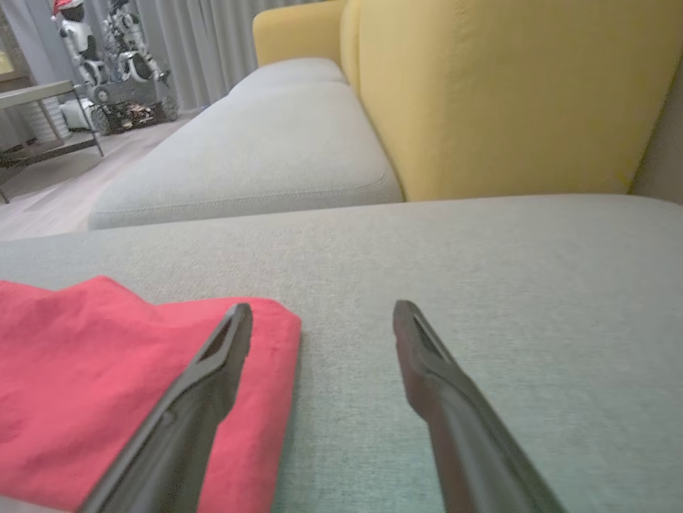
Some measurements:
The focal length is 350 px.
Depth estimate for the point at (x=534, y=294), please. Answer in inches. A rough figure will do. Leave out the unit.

10

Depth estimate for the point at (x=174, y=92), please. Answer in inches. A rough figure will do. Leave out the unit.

130

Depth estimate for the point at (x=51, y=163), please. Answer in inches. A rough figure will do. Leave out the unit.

88

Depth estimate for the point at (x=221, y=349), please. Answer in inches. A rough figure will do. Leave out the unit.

3

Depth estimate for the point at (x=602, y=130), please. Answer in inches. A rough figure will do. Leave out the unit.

19

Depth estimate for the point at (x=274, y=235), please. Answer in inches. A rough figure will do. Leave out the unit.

14

